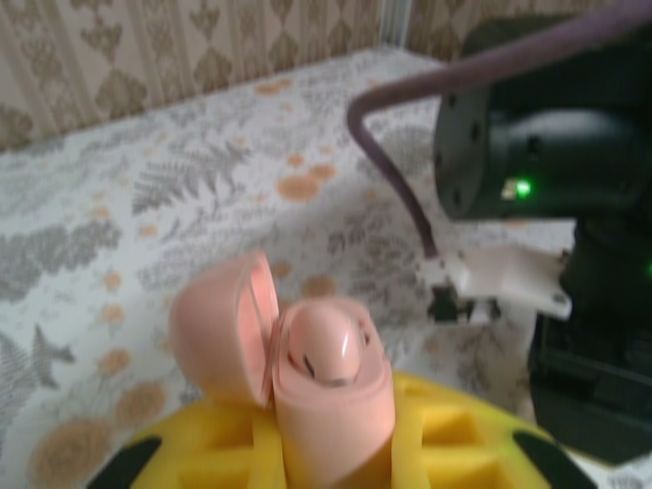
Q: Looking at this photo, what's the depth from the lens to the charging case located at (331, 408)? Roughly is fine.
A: Approx. 6 centimetres
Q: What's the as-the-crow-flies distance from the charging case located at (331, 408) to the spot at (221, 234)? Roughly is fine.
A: Approx. 32 centimetres
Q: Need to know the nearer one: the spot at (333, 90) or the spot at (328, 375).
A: The spot at (328, 375)
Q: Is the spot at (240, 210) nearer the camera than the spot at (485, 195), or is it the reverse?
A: The spot at (485, 195)
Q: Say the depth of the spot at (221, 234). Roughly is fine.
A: Approx. 36 centimetres
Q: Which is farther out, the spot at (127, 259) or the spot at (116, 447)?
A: The spot at (127, 259)
